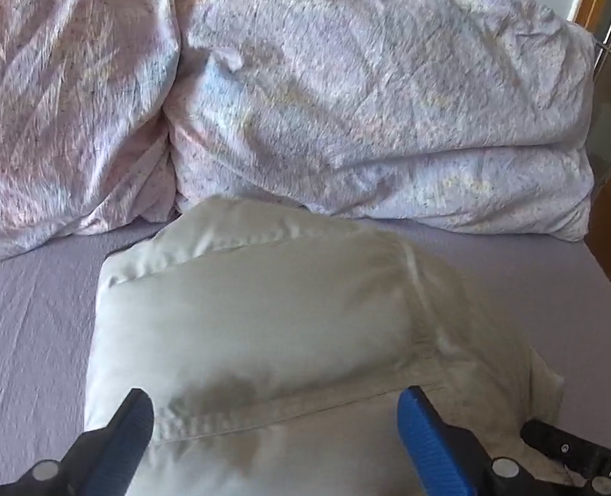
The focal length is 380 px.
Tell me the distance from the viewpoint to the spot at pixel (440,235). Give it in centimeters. Depth: 42.4 cm.
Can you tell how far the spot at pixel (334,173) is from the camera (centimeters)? Depth: 38.5 cm.
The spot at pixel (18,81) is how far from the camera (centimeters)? It's roughly 24.8 cm from the lens.
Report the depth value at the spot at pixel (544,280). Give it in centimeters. Somewhere near 40.5 cm.
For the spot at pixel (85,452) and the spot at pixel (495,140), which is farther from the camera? The spot at pixel (495,140) is further away.
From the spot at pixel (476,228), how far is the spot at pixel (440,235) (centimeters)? 5.2 cm or so.
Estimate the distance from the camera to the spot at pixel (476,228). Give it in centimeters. Roughly 42.7 cm from the viewpoint.
